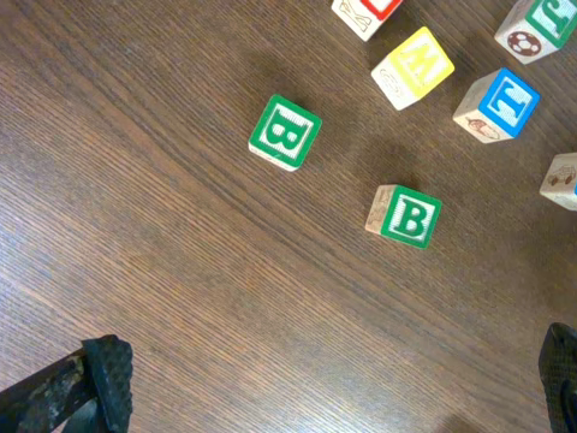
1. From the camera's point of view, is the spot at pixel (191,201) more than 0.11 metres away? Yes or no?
Yes.
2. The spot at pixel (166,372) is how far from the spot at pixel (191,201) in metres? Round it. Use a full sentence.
Measured point to point, the spot at pixel (191,201) and the spot at pixel (166,372) are 0.10 metres apart.
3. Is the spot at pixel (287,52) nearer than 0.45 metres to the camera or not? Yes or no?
Yes.
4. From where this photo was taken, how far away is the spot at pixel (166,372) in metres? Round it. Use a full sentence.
The depth of the spot at pixel (166,372) is 0.24 metres.
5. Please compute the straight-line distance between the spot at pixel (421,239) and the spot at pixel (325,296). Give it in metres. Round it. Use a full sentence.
As the crow flies, the spot at pixel (421,239) to the spot at pixel (325,296) is 0.07 metres.
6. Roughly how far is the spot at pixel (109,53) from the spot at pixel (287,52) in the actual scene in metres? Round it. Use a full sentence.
Measured point to point, the spot at pixel (109,53) and the spot at pixel (287,52) are 0.10 metres apart.
